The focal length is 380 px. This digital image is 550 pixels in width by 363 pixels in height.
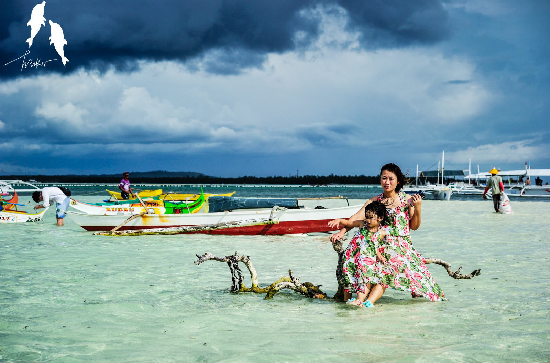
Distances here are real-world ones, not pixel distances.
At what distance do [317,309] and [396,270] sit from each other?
1045 mm

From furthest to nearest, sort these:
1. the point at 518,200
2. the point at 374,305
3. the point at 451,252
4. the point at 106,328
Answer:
the point at 518,200 → the point at 451,252 → the point at 374,305 → the point at 106,328

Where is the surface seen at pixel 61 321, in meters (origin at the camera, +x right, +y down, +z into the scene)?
(-2.31, 1.51, 4.10)

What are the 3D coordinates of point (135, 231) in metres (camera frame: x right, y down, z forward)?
(-4.56, 1.62, 12.39)

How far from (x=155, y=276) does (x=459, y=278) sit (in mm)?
4875

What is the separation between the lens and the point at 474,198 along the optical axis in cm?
4606

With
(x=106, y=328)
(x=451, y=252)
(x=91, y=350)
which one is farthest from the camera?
(x=451, y=252)

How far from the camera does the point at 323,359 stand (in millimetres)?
3064

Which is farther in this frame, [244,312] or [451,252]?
[451,252]

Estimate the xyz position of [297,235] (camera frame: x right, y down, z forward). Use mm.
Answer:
(768, 1819, 12734)

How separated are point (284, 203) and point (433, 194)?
107ft

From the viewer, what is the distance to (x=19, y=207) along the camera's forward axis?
25.0 m

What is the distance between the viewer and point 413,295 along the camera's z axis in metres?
4.44

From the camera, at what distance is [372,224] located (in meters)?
4.20

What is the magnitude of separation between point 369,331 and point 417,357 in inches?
25.5

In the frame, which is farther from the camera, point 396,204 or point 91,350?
point 396,204

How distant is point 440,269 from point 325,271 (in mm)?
2209

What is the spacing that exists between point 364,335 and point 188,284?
3.36 m

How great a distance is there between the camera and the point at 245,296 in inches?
206

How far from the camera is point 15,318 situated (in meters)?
4.22

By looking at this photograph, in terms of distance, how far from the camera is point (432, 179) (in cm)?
7712

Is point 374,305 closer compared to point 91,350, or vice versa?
point 91,350

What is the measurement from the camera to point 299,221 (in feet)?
41.6
